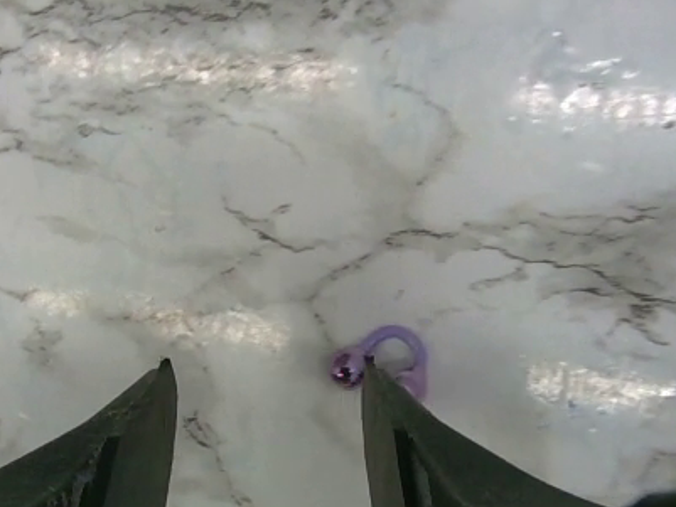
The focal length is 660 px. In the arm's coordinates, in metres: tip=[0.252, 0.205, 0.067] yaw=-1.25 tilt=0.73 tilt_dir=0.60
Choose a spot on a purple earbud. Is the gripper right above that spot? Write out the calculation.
Purple earbud: at (348, 364)
Where the gripper would land: (317, 334)
Offset right in the picture: about 0.009 m
Offset up in the picture: about -0.009 m
Picture right, in the arm's axes = (cos(yaw), sin(yaw)) = (cos(-1.25), sin(-1.25)) = (0.315, -0.949)
Picture up, in the arm's axes = (-sin(yaw), cos(yaw)) = (0.949, 0.315)
Move = offset right * picture right + offset up * picture up = 0.009 * (0.315, -0.949) + (-0.009) * (0.949, 0.315) = (-0.006, -0.011) m
New position = tip + move = (0.252, 0.205) + (-0.006, -0.011) = (0.246, 0.194) m
Length of the move = sqrt((-0.006)^2 + (-0.011)^2) = 0.013 m
Lined up (within 0.02 m)? 0.013 < 0.02, so yes
